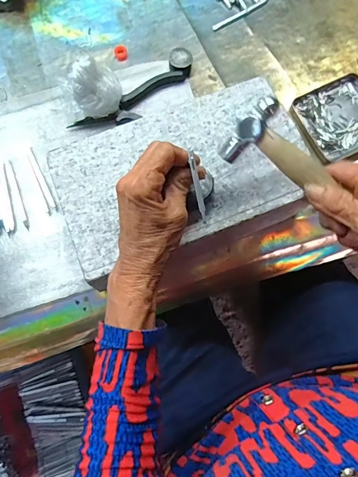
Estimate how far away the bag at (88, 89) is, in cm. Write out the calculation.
Endpoints: (84, 52), (84, 118)
Physical size ≈ 7.9 cm
Apparent size = 118 - 52 = 66 px
Focal length ≈ 360 px
Depth = focal length * physical size / apparent size = 360 * 7.9 / 66 = 43.1 cm
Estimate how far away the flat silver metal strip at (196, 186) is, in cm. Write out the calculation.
Endpoints: (190, 151), (204, 221)
Physical size ≈ 5.8 cm
Apparent size = sqrt((204 - 190)^2 + (221 - 151)^2) = 71 px
Depth = focal length * physical size / apparent size = 360 * 5.8 / 71 = 29.4 cm
